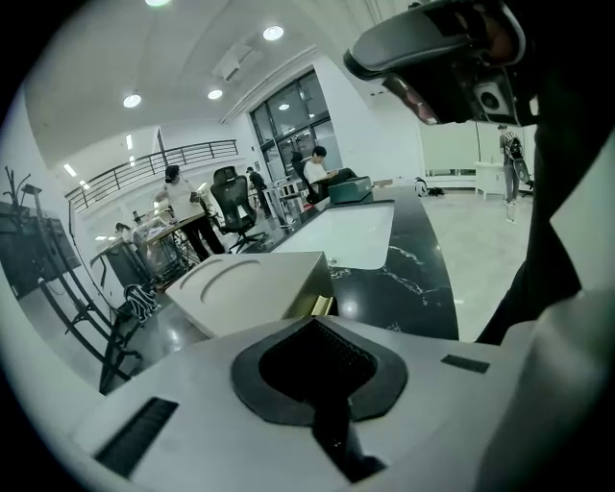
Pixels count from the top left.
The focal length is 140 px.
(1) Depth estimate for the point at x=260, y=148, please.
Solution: The point at x=260, y=148 sits about 211.8 in away.
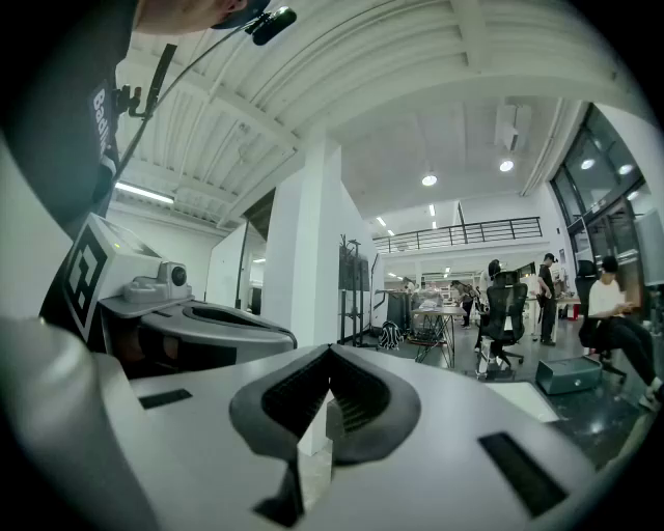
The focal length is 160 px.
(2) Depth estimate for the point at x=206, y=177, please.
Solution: The point at x=206, y=177 sits about 70.4 in away.
